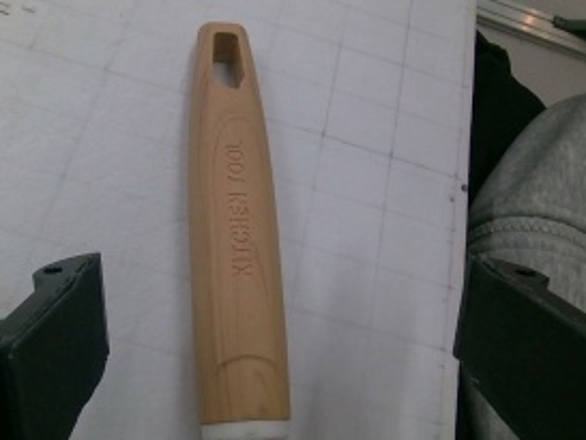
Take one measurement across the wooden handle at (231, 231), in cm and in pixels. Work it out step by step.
Real size: about 2.2 cm
Opposite edges: (189, 234), (275, 229)
Apparent size = sqrt((275 - 189)^2 + (234 - 229)^2) = 86 px
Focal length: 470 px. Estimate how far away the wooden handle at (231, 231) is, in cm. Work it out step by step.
Distance = focal length * real size / apparent size = 470 * 2.2 / 86 = 12.0 cm
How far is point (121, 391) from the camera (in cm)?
11.7
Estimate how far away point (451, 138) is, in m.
0.161
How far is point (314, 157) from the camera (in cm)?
14.9
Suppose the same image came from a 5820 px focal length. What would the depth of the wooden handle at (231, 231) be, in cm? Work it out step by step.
Distance = focal length * real size / apparent size = 5820 * 2.2 / 86 = 148.9 cm
